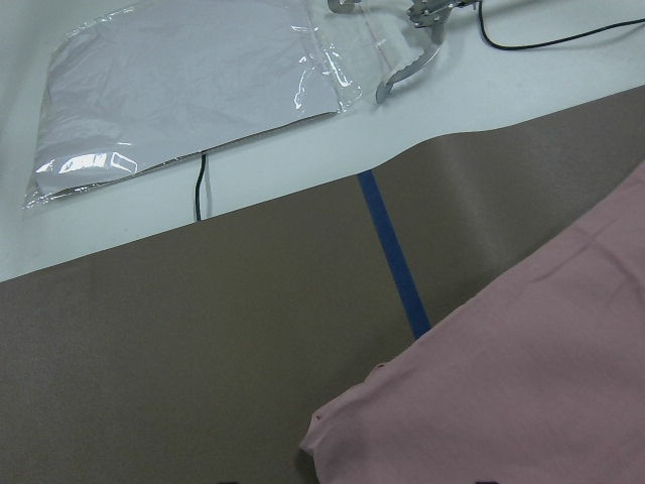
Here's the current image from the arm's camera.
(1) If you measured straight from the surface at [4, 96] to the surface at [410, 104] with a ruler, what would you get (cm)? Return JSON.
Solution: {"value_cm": 52.2}
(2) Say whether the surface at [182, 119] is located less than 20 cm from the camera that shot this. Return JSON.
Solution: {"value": false}
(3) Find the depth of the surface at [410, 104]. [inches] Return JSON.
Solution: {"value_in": 18.7}
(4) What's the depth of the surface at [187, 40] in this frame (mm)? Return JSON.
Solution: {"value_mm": 580}
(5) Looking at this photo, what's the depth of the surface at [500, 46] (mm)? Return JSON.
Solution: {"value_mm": 492}
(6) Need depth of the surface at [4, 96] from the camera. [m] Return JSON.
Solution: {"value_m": 0.606}
